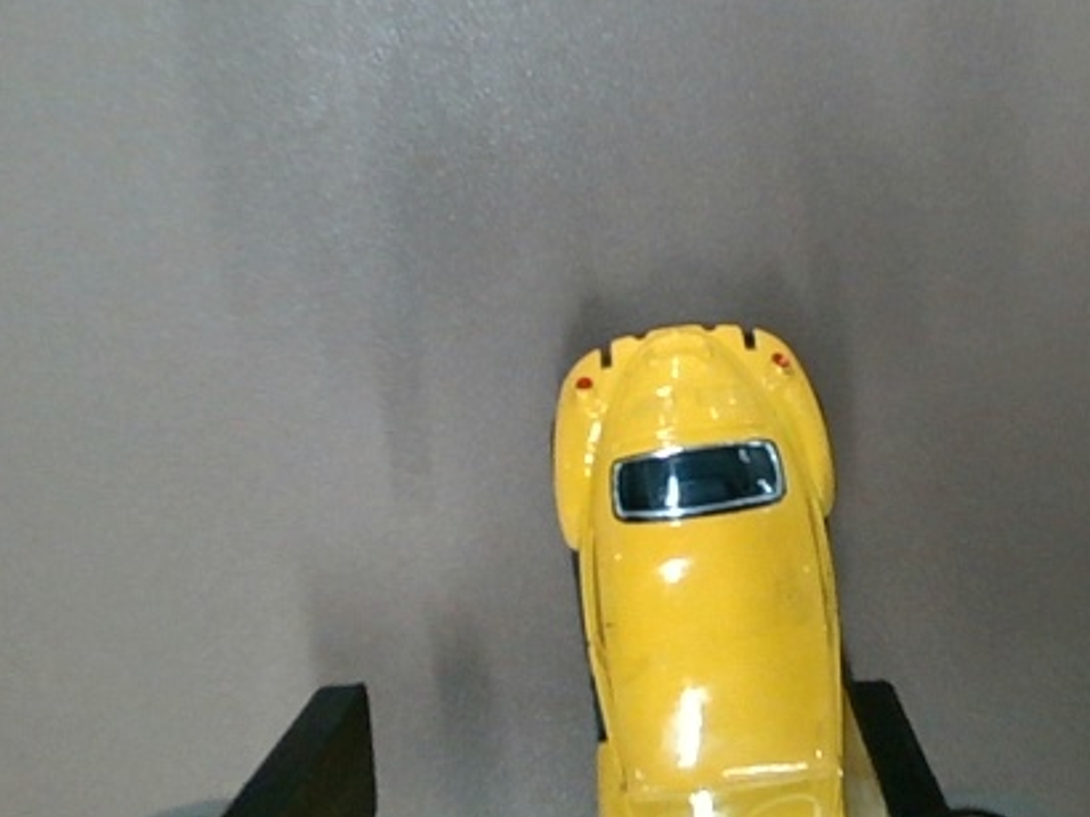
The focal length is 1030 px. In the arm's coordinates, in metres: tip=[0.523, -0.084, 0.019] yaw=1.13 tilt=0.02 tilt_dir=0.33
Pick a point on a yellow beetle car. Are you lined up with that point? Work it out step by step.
Yellow beetle car: at (689, 443)
Where the gripper would land: (608, 714)
Error right in the image ≈ 0.014 m
Error up in the image ≈ 0.044 m
Image right, in the arm's axes = (cos(yaw), sin(yaw)) = (cos(1.13), sin(1.13)) = (0.427, 0.904)
Image up, in the arm's axes = (-sin(yaw), cos(yaw)) = (-0.904, 0.427)
Move = error right * image right + error up * image up = 0.014 * (0.427, 0.904) + 0.044 * (-0.904, 0.427) = (-0.034, 0.031) m
New position = tip + move = (0.523, -0.084) + (-0.034, 0.031) = (0.489, -0.053) m
Length of the move = sqrt((-0.034)^2 + 0.031^2) = 0.046 m
Lined up (within 0.02 m)? 0.046 >= 0.02, so no
